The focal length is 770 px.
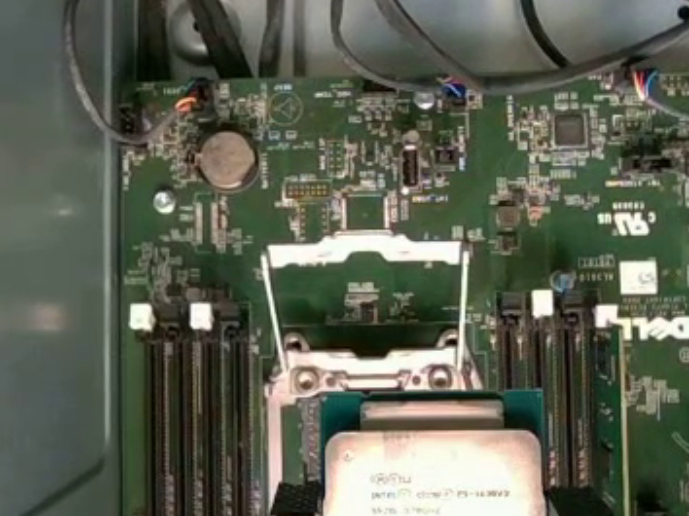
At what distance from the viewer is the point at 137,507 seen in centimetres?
28.1

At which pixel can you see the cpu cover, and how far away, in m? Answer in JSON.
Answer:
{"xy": [362, 244], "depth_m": 0.276}

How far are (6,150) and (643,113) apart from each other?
0.681 ft

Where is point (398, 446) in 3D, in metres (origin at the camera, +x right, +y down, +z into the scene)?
(0.010, 0.036, 0.149)

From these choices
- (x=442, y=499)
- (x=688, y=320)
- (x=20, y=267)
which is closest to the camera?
(x=442, y=499)

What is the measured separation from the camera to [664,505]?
267 millimetres

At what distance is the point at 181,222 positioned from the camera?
281 mm

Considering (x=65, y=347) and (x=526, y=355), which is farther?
(x=526, y=355)

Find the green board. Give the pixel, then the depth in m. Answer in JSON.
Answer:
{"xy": [641, 184], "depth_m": 0.268}

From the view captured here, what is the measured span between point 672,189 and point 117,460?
0.720 ft

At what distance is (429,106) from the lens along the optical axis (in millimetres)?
274

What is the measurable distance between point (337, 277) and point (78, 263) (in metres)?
0.09

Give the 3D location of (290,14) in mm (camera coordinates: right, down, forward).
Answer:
(-20, -94, 294)

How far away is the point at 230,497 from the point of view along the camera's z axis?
0.28 m

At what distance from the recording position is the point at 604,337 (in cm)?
25.2

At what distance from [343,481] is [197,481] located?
0.14m

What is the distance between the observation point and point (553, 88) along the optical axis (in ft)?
0.89

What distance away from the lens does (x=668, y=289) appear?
0.27 m

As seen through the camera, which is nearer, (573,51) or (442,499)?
(442,499)
